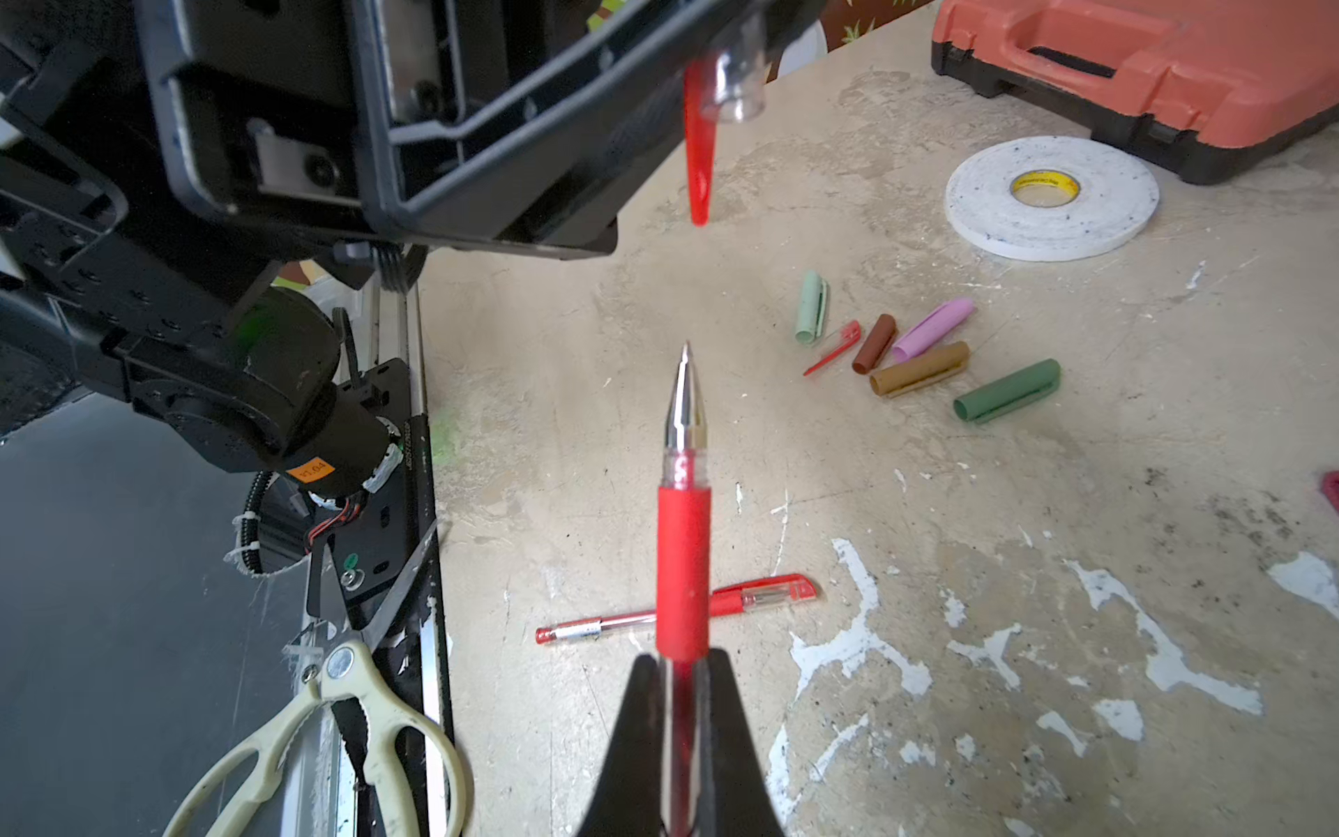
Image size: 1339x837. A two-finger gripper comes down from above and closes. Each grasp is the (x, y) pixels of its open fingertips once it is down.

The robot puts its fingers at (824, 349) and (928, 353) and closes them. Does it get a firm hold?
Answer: No

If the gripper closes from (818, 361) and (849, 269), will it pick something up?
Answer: No

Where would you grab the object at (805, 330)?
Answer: [[787, 311], [838, 310]]

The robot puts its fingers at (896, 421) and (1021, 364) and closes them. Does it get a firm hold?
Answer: No

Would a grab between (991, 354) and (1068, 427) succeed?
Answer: Yes

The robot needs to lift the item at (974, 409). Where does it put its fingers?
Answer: [[938, 416], [1072, 370]]

